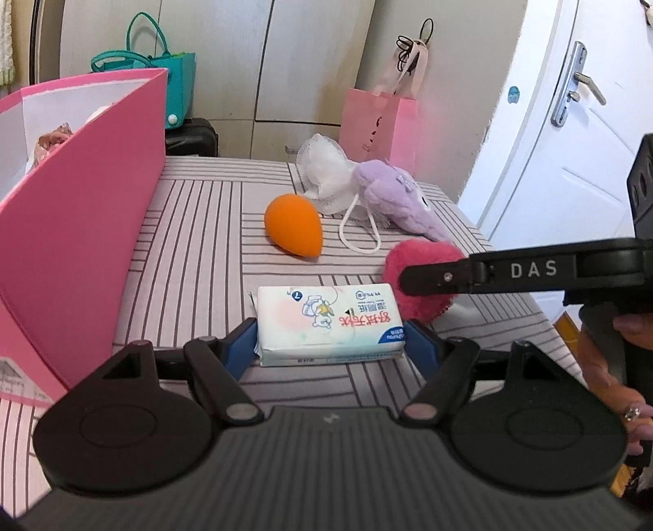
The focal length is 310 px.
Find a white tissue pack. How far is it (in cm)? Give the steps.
Location: (327, 323)
Edge pixels: (257, 326), (402, 323)
Size in the image = √((402 - 257)² + (326 - 323)²) = 145 px
Physical size ≈ 7.6 cm
Distance = focal length × physical size / size in the image = 310 × 7.6 / 145 = 16.2 cm
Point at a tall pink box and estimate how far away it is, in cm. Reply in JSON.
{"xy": [82, 196], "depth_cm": 9.9}
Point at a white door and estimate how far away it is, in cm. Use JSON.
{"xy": [571, 122], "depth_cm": 50.1}
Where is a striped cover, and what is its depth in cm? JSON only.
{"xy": [196, 253], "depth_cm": 20.8}
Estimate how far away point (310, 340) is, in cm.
14.5
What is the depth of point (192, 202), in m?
0.256
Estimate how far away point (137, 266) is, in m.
0.182
